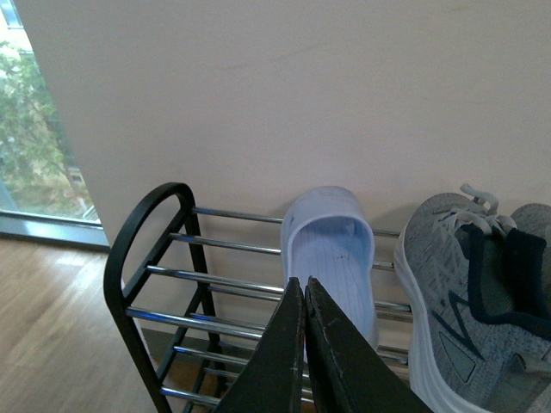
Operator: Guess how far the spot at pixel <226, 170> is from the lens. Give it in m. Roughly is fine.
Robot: Its depth is about 0.47 metres.
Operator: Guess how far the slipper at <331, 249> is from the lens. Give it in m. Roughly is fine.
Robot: Its depth is about 0.39 metres.
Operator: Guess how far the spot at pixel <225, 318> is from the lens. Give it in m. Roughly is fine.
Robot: Its depth is about 0.65 metres.
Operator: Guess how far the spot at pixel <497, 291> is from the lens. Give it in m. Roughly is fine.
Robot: Its depth is about 0.25 metres.
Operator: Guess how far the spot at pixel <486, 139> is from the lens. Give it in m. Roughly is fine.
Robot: Its depth is about 0.39 metres.
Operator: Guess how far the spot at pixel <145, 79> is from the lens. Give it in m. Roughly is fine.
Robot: Its depth is about 0.42 metres.
